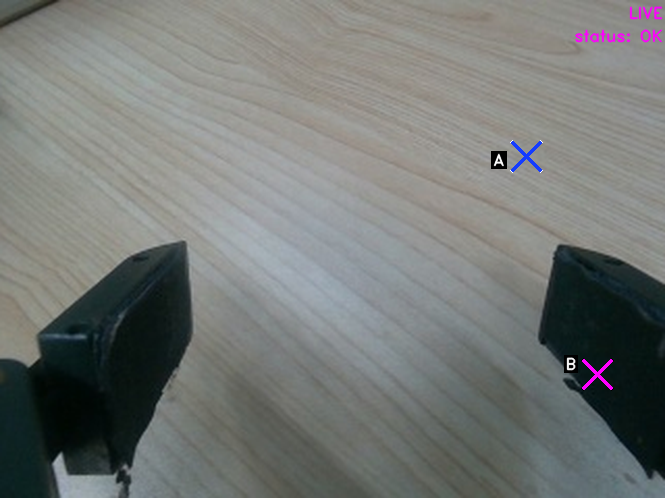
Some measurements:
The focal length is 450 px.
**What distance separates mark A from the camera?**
about 15 cm

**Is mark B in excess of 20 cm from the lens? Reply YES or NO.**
NO

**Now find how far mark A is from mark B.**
about 9 cm

